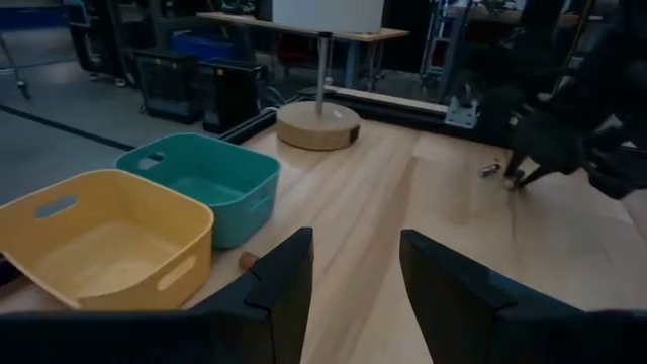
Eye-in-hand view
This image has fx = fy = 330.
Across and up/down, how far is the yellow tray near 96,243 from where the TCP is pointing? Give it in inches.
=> left by 8.9 in and down by 3.9 in
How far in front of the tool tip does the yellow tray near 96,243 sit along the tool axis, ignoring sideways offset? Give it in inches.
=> 6.7 in
